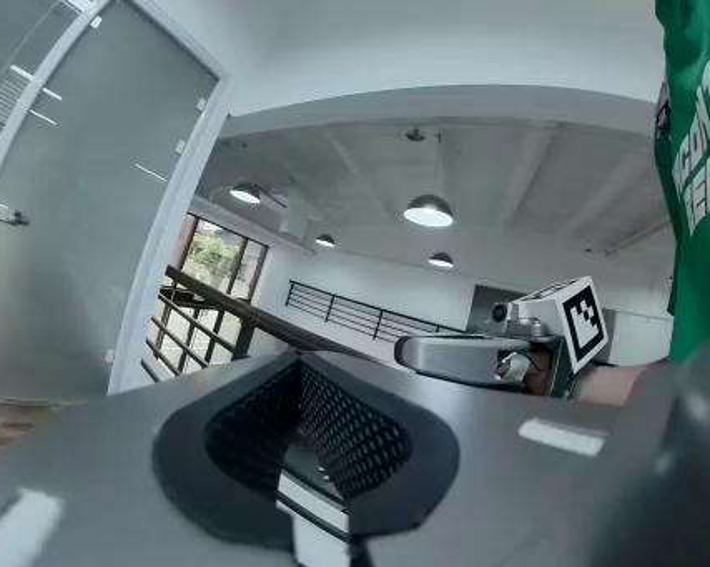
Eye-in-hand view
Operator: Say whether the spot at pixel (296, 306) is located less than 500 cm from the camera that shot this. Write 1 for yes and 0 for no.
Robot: 0
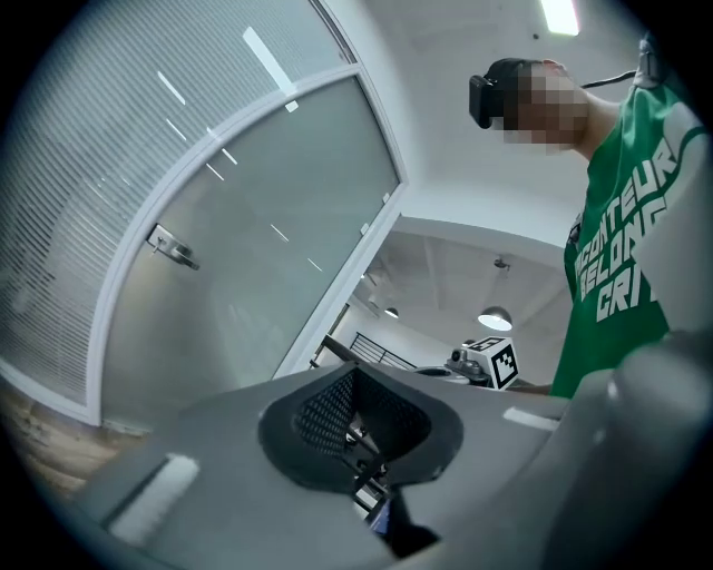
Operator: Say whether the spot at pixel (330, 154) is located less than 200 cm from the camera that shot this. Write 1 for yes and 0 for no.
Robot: 1
